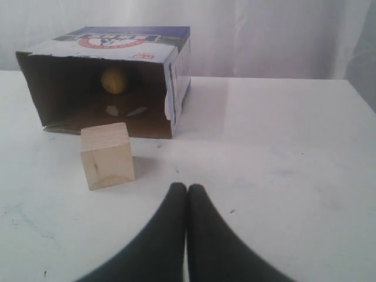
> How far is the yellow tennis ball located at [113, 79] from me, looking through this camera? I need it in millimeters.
622 millimeters
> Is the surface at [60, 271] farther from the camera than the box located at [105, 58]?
No
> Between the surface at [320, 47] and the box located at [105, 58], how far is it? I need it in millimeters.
541 millimeters
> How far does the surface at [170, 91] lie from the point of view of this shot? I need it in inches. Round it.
18 inches
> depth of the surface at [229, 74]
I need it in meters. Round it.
0.79 meters
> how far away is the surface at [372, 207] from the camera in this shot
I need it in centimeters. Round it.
35 centimeters
